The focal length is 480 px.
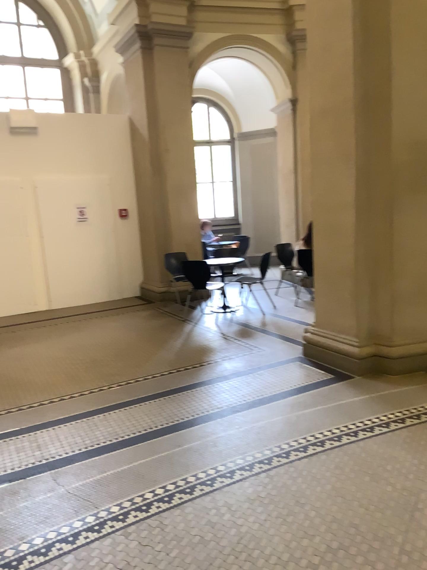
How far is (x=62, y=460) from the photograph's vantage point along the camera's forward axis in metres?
2.86

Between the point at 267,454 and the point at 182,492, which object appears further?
the point at 267,454

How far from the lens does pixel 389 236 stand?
12.6ft

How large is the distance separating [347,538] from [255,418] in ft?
4.16

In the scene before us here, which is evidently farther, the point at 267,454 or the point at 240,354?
the point at 240,354

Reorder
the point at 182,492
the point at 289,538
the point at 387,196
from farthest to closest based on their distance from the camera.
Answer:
the point at 387,196 > the point at 182,492 > the point at 289,538

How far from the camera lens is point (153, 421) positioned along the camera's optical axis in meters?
3.34

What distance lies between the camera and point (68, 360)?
15.8ft

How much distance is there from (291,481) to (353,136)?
8.80 feet

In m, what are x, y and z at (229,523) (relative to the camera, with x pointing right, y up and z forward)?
(0.07, -1.11, 2.20)

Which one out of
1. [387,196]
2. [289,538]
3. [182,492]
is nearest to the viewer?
[289,538]

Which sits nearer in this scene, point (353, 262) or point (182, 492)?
point (182, 492)

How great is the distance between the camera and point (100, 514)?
91.7 inches

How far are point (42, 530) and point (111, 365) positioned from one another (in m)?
2.41

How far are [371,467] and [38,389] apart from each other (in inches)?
110

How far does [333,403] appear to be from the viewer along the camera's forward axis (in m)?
3.44

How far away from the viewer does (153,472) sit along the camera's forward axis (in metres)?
2.68

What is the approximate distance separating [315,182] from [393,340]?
59.4 inches

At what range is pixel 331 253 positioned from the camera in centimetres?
416

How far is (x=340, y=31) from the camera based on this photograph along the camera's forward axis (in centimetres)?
373

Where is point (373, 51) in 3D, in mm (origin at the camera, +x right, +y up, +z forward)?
(1240, 1805, 3699)

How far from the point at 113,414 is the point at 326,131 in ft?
9.30

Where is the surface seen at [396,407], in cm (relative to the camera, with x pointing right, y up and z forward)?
(126, -86, 330)
